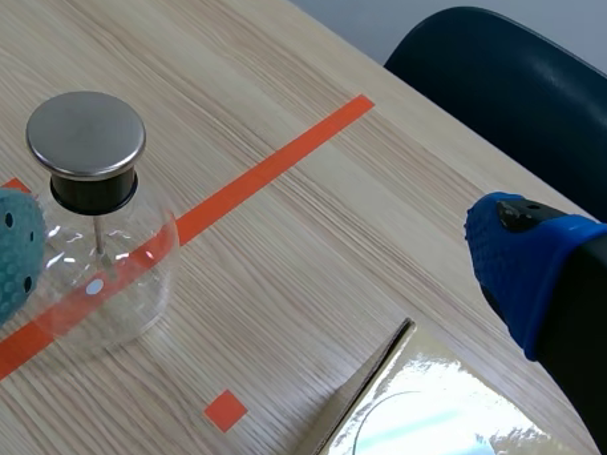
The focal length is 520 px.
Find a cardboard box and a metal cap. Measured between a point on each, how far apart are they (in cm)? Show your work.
Cardboard box: at (413, 443), depth ≈ 23.1 cm
Metal cap: at (86, 136), depth ≈ 22.4 cm
Difference in the image plane ≈ 19.7 cm
Depth difference = 23.1 - 22.4 = 0.7 cm
Total distance = sqrt(difference in the image plane^2 + depth difference^2) = sqrt(19.7^2 + 0.7^2) = 19.7 cm
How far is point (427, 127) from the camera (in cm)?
53.9
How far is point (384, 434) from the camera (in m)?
0.230
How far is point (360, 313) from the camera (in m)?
0.385
